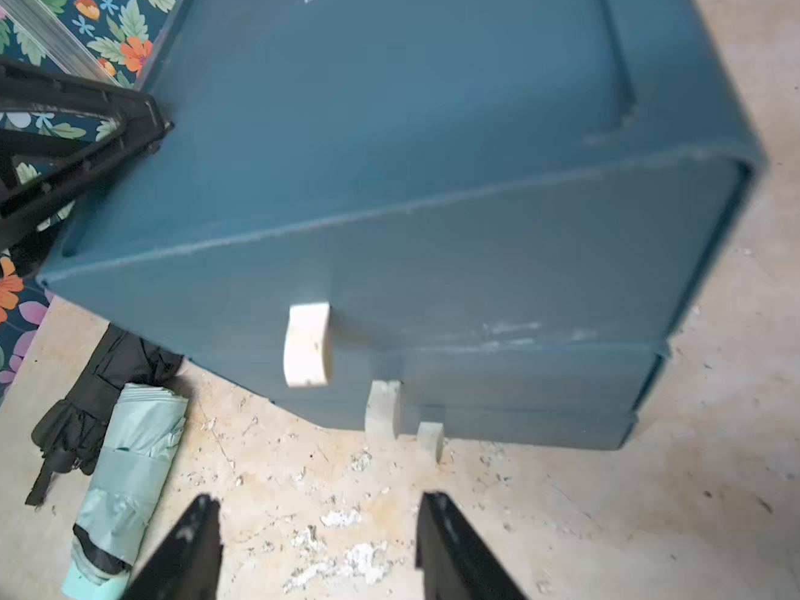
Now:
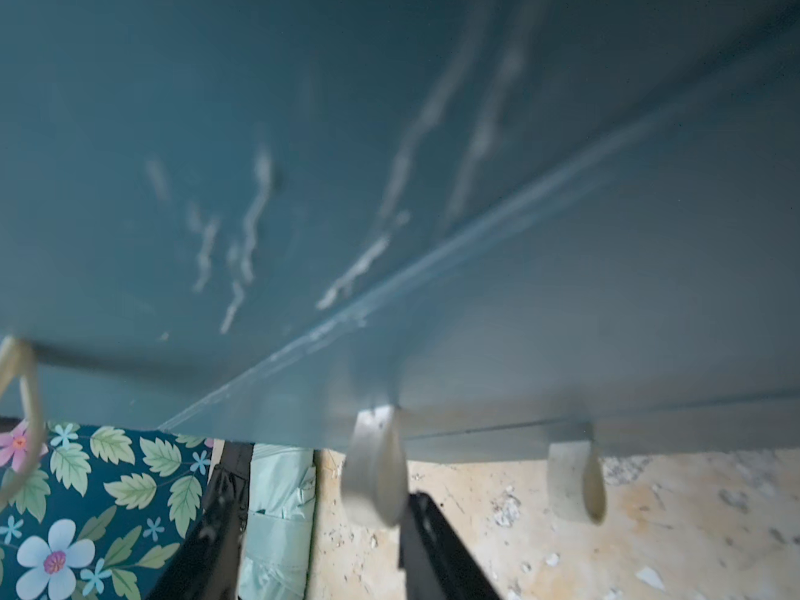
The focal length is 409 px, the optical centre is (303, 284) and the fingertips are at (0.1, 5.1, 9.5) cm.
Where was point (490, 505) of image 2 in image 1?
[350, 458]
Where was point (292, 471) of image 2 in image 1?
[166, 418]
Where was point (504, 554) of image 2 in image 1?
[353, 488]
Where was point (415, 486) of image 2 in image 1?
[290, 441]
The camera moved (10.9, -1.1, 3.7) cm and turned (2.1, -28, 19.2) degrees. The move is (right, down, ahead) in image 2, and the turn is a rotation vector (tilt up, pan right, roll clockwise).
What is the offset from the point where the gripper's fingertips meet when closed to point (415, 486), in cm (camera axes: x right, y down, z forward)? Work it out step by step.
In image 1: (290, 441)
Lens distortion: small
Without the rotation = (290, 441) rotated by (-2.1, 28, -19.2) degrees = (570, 441)
Disparity in x = 570 - 415 = 155 px
Pixels from centre = 570 - 303 = 267 px
Depth = (focal length × move right - pixels from centre × move ahead) / disparity = (409 × 10.9 - 267 × 3.7) / 155 = (4458.1 - 987.9) / 155 = 3470.2 / 155 = 22.4 cm
Right of the camera ≈ 6.1 cm
Down from the camera ≈ 10.3 cm
Offset = (right, down, depth) - fingertips = (6.1, 10.3, 22.4) - (0.1, 5.1, 9.5) = (6.0, 5.2, 12.9) cm
Between the fingers? no
